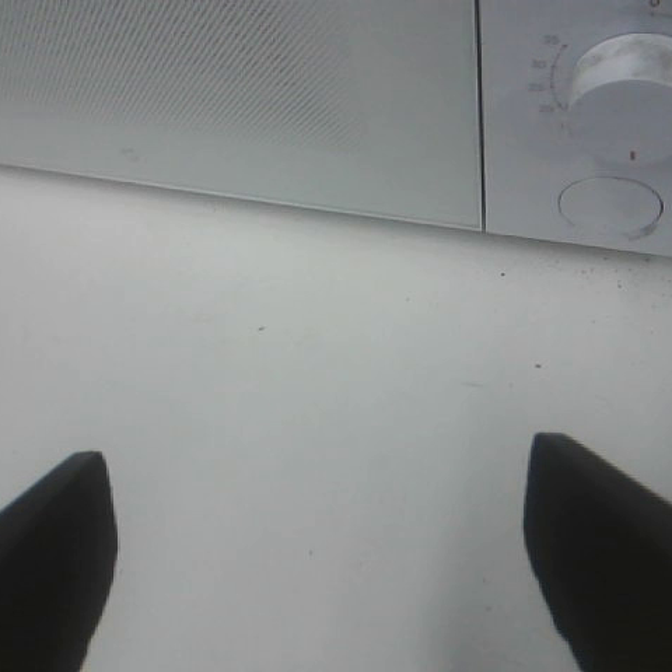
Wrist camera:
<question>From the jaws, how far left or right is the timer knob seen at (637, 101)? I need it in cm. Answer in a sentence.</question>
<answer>Centering the tool tip on the timer knob seen at (637, 101) calls for a sideways translation of 9.1 cm right.</answer>
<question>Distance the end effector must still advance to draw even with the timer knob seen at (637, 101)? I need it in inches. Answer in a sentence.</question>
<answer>The gripper's remaining advance to be level with the timer knob seen at (637, 101) is 3.6 in.</answer>
